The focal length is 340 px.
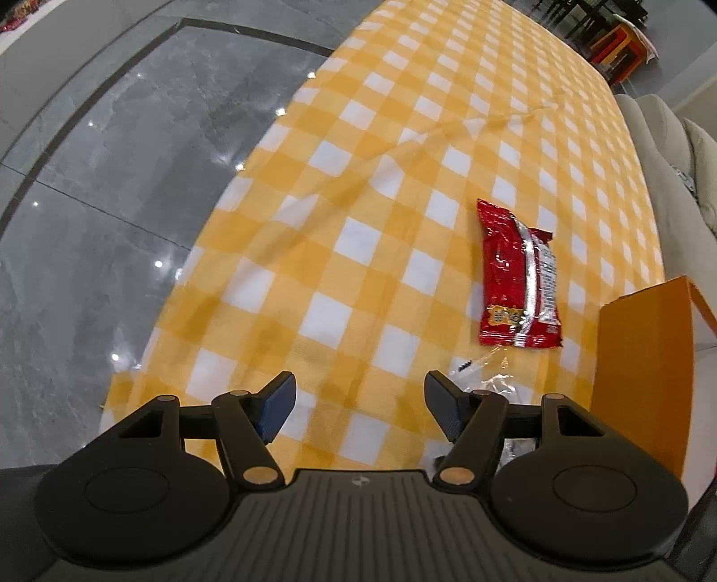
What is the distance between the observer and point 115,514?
4.0cm

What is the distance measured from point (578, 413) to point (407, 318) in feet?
0.498

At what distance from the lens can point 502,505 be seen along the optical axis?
0.164 feet

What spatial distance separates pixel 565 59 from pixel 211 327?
858mm

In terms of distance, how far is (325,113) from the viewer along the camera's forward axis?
252mm

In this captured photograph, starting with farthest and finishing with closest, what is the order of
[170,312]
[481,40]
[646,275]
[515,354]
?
[481,40]
[646,275]
[515,354]
[170,312]

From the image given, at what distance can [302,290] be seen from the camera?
20.7cm

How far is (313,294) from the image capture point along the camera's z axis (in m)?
0.208

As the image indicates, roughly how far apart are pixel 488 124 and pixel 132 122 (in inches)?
31.85

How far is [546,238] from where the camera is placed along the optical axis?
0.263 meters

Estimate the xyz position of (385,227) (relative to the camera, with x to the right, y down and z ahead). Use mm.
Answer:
(18, -52, 235)

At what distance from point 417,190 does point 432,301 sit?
9.1 centimetres

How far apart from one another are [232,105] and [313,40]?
1.416 ft

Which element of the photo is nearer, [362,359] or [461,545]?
[461,545]

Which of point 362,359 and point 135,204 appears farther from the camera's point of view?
point 135,204

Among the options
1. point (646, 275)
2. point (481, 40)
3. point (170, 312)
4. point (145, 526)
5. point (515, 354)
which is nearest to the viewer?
point (145, 526)

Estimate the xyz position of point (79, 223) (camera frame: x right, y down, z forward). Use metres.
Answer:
(-0.606, -0.167, 0.520)

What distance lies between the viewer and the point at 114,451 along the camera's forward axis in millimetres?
57

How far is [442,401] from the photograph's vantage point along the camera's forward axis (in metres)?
0.120

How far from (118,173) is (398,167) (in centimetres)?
68.1

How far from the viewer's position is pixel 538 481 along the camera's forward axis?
5.3 cm

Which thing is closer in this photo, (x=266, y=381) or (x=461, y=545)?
(x=461, y=545)

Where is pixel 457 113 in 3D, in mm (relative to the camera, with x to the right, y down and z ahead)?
(101, -195, 300)
